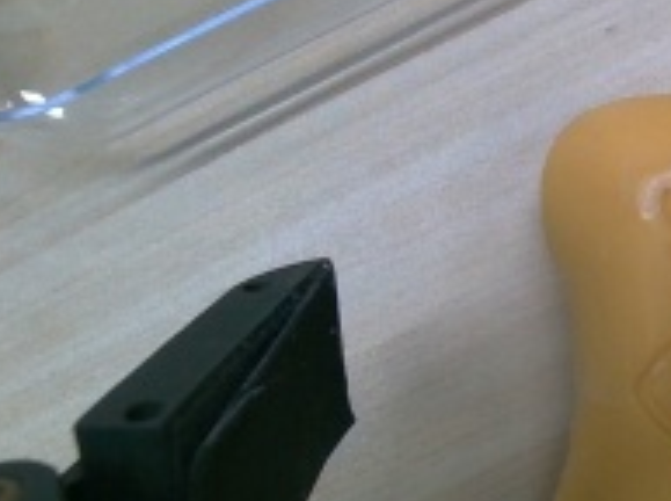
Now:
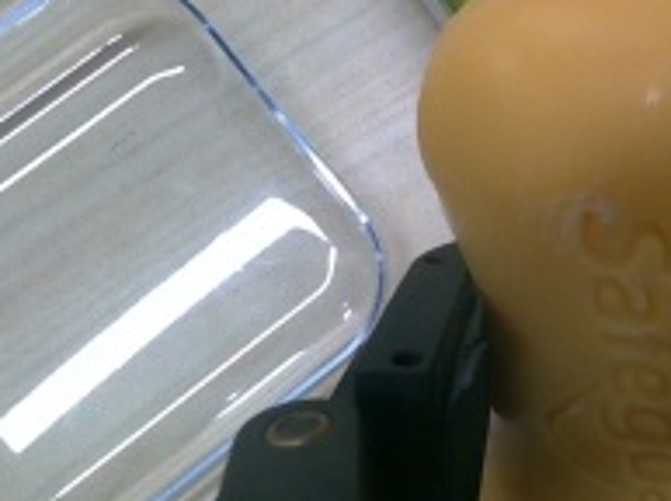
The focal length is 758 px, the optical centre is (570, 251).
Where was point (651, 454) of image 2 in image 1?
moved
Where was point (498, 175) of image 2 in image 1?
moved
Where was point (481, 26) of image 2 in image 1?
moved
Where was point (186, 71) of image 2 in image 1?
out of view
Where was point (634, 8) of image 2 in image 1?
moved
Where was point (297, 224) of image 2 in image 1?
out of view
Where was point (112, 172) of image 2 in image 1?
out of view
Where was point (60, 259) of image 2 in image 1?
out of view
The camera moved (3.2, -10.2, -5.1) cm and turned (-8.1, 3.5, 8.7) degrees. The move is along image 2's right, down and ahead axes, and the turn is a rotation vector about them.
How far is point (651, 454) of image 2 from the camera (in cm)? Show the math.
Same point in image 1: it moved, so can't triangulate
Estimated depth ≈ 8.6 cm
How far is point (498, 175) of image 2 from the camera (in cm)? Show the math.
Same point in image 1: it moved, so can't triangulate
Estimated depth ≈ 7.4 cm
